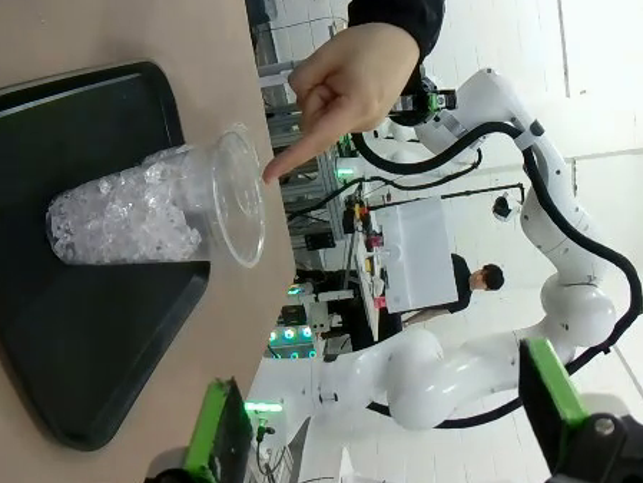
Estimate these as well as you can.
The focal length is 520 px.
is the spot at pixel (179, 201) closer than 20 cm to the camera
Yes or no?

No

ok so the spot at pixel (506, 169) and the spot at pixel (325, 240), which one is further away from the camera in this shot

The spot at pixel (506, 169)

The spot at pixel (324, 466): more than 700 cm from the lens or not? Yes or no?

No

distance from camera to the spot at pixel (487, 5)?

346 cm

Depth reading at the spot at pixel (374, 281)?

286 cm

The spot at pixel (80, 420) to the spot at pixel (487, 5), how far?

391 cm

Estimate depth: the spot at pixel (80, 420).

36 cm

